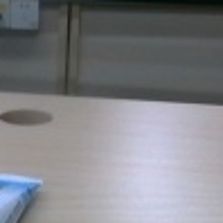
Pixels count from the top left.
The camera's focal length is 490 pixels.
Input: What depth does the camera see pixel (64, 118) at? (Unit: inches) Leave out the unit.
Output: 17.7
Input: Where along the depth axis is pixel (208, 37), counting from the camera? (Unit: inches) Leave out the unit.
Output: 60.0
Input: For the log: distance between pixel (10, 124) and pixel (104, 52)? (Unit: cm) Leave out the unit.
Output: 113.3
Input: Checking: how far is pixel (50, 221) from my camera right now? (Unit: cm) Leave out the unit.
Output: 27.0
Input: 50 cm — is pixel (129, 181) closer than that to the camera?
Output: Yes.
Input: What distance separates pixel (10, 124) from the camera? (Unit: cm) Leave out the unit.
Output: 42.1
